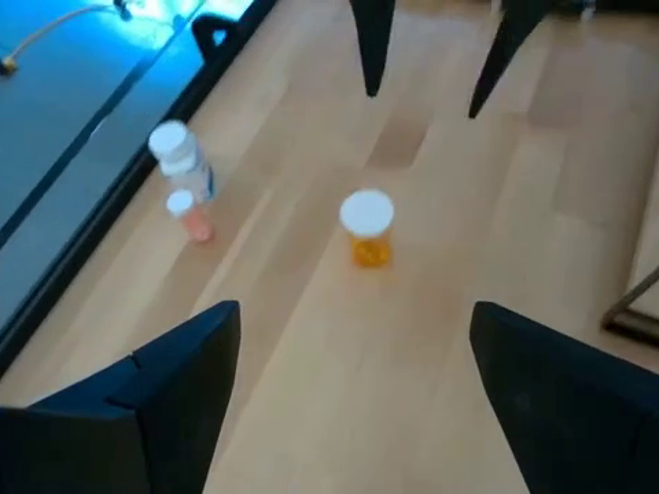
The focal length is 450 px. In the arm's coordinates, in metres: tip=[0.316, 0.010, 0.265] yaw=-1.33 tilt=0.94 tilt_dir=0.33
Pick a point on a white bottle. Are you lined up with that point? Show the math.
White bottle: pixel (183, 165)
Going straight down, the gripper lands at: (372, 473)
Offset right in the picture ≈ -0.166 m
Offset up in the picture ≈ 0.271 m
Picture right, in the arm's axes = (cos(yaw), sin(yaw)) = (cos(-1.33), sin(-1.33)) = (0.238, -0.971)
Picture up, in the arm's axes = (-sin(yaw), cos(yaw)) = (0.971, 0.238)
Move = offset right × picture right + offset up × picture up = -0.166 × (0.238, -0.971) + 0.271 × (0.971, 0.238) = (0.224, 0.226) m
Target = tip + move = (0.316, 0.010) + (0.224, 0.226) = (0.540, 0.236) m
Distance to move = √(0.224² + 0.226²) = 0.318 m
Lined up (within 0.02 m)? 0.318 ≥ 0.02, so no
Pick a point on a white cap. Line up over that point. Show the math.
White cap: pixel (367, 207)
Going straight down, the gripper lands at: (372, 473)
Offset right in the picture ≈ 0.012 m
Offset up in the picture ≈ 0.194 m
Picture right, in the arm's axes = (cos(yaw), sin(yaw)) = (cos(-1.33), sin(-1.33)) = (0.238, -0.971)
Picture up, in the arm's axes = (-sin(yaw), cos(yaw)) = (0.971, 0.238)
Move = offset right × picture right + offset up × picture up = 0.012 × (0.238, -0.971) + 0.194 × (0.971, 0.238) = (0.191, 0.035) m
Target = tip + move = (0.316, 0.010) + (0.191, 0.035) = (0.507, 0.045) m
Distance to move = √(0.191² + 0.035²) = 0.194 m
Lined up before moving (within 0.02 m)? 0.194 ≥ 0.02, so no
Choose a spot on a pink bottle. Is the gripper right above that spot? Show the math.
Pink bottle: pixel (183, 207)
Going straight down, the gripper lands at: (372, 473)
Offset right in the picture ≈ -0.159 m
Offset up in the picture ≈ 0.220 m
Picture right, in the arm's axes = (cos(yaw), sin(yaw)) = (cos(-1.33), sin(-1.33)) = (0.238, -0.971)
Picture up, in the arm's axes = (-sin(yaw), cos(yaw)) = (0.971, 0.238)
Move = offset right × picture right + offset up × picture up = -0.159 × (0.238, -0.971) + 0.220 × (0.971, 0.238) = (0.176, 0.207) m
Target = tip + move = (0.316, 0.010) + (0.176, 0.207) = (0.492, 0.217) m
Distance to move = √(0.176² + 0.207²) = 0.272 m
Lined up (within 0.02 m)? 0.272 ≥ 0.02, so no
